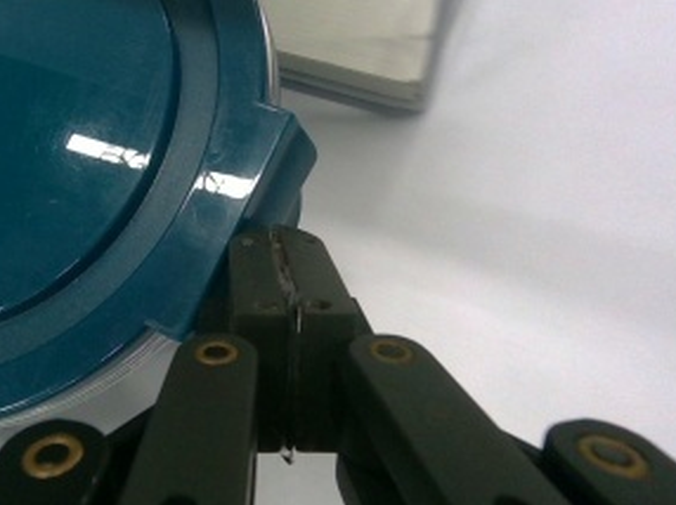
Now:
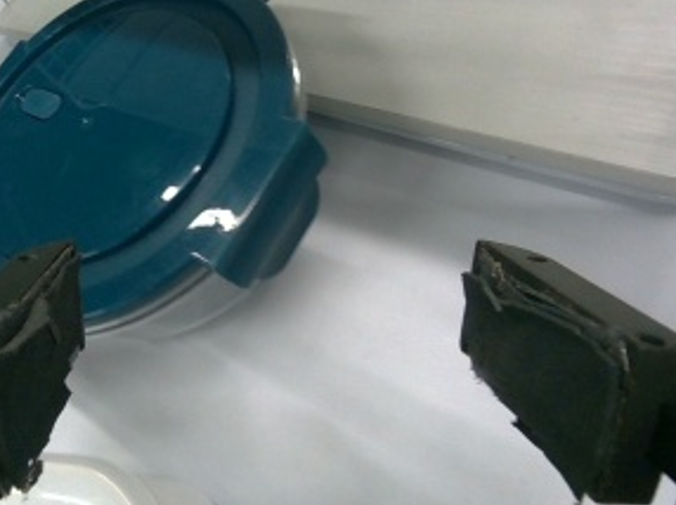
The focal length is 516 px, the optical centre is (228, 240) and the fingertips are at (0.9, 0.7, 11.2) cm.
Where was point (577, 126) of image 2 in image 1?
[323, 30]
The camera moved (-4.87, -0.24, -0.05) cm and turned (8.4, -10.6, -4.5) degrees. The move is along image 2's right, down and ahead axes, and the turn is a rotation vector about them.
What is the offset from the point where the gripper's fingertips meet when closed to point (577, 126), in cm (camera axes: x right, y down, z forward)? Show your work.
In image 1: (323, 30)
Lens distortion: small
With the camera's turn undone = (323, 30) rotated by (-8.4, 10.6, 4.5) degrees = (433, 117)
Shift in x = 433 - 577 = -144 px
Pixels from centre = 433 - 228 = 205 px
Depth = (focal length · move right - pixels from centre · move ahead) / shift = (516 · (-4.87) - 205 · (-0.05)) / (-144) = (-2512.92 - (-10.25)) / (-144) = -2502.67 / (-144) = 17.4 cm
Right of the camera = (x - centre x) · depth / focal length = (577 - 228) · 17.4 / 516 = 11.8 cm
Down from the camera = (y - centre y) · depth / focal length = (126 - 240) · 17.4 / 516 = -3.8 cm
Offset = (right, down, depth) - fingertips = (11.8, -3.8, 17.4) - (0.9, 0.7, 11.2) = (10.9, -4.5, 6.2) cm
Is that point where the fingertips would close? no
